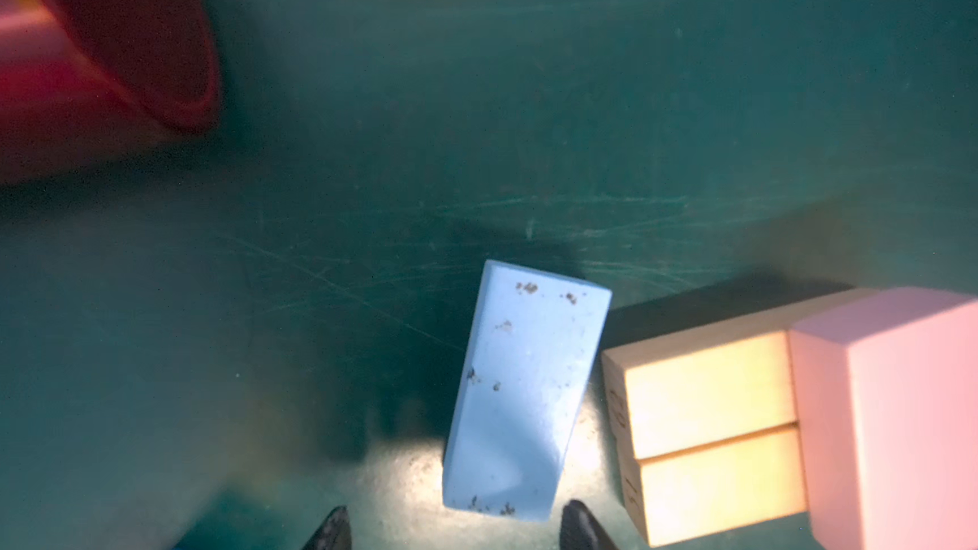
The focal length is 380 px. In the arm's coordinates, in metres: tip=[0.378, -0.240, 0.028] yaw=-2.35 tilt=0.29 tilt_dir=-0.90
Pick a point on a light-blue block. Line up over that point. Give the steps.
Light-blue block: at (539, 317)
Where the gripper would land: (451, 514)
Offset right in the image ~ 0.020 m
Offset up in the image ~ 0.048 m
Image right, in the arm's axes = (cos(yaw), sin(yaw)) = (cos(-2.35), sin(-2.35)) = (-0.703, -0.711)
Image up, in the arm's axes = (-sin(yaw), cos(yaw)) = (0.711, -0.703)
Move = offset right * image right + offset up * image up = 0.020 * (-0.703, -0.711) + 0.048 * (0.711, -0.703) = (0.020, -0.048) m
Target = tip + move = (0.378, -0.240) + (0.020, -0.048) = (0.398, -0.288) m
Length of the move = sqrt(0.020**2 + (-0.048)**2) = 0.052 m
Lined up already (within 0.02 m)? 0.052 >= 0.02, so no
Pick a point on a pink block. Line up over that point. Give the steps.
Pink block: at (890, 357)
Where the gripper would land: (451, 514)
Offset right in the image ~ 0.093 m
Offset up in the image ~ 0.041 m
Image right, in the arm's axes = (cos(yaw), sin(yaw)) = (cos(-2.35), sin(-2.35)) = (-0.703, -0.711)
Image up, in the arm's axes = (-sin(yaw), cos(yaw)) = (0.711, -0.703)
Move = offset right * image right + offset up * image up = 0.093 * (-0.703, -0.711) + 0.041 * (0.711, -0.703) = (-0.036, -0.095) m
Target = tip + move = (0.378, -0.240) + (-0.036, -0.095) = (0.342, -0.335) m
Length of the move = sqrt((-0.036)**2 + (-0.095)**2) = 0.102 m
Lined up already (within 0.02 m)? 0.102 >= 0.02, so no
